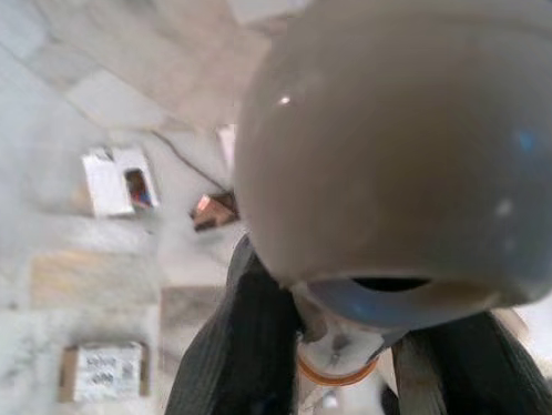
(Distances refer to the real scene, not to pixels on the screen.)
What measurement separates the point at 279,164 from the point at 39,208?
0.86 metres

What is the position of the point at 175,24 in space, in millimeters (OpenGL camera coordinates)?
(-209, 384, -987)

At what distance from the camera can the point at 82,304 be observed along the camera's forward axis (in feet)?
2.45

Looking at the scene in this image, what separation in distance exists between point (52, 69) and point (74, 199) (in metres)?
0.28

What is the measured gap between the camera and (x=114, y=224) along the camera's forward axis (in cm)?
80.5

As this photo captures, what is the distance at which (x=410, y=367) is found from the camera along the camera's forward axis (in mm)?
70

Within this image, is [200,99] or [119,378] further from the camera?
[200,99]

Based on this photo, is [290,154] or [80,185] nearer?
[290,154]

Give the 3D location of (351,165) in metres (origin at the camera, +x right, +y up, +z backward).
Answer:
(0.010, 0.005, -0.057)

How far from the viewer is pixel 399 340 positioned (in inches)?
2.87

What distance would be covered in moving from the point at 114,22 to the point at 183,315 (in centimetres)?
62.9

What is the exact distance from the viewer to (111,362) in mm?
683

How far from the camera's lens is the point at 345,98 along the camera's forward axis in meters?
0.06

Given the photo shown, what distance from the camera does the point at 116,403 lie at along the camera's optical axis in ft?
2.27

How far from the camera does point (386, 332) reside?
6.9cm

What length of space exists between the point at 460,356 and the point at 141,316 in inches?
29.16

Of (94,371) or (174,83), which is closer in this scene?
(94,371)

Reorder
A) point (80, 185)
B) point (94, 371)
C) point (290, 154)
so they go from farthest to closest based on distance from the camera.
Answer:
point (80, 185), point (94, 371), point (290, 154)

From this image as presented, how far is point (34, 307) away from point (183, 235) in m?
0.26

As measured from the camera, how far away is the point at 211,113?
0.91 metres

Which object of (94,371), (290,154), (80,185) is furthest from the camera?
(80,185)

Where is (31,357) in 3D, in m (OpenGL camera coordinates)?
(-0.373, -0.231, -0.708)

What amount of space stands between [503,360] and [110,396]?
73.0cm
